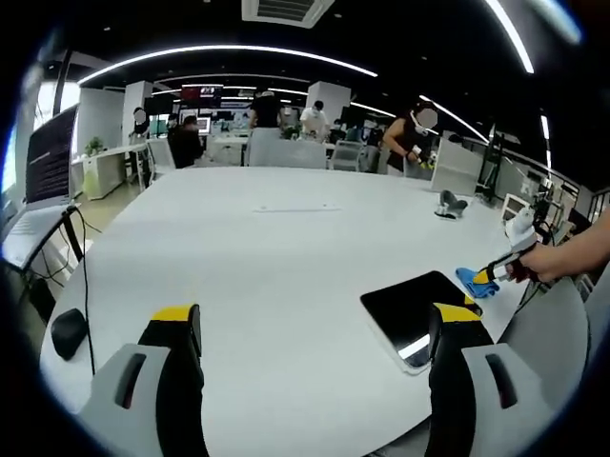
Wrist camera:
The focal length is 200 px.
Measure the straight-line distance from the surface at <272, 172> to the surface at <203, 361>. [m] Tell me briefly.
Straight line: 1.02m.
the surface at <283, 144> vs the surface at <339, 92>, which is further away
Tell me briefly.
The surface at <339, 92> is more distant.
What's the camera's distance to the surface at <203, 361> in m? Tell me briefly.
Roughly 0.18m.
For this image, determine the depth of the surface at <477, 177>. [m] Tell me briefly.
1.32m, roughly.
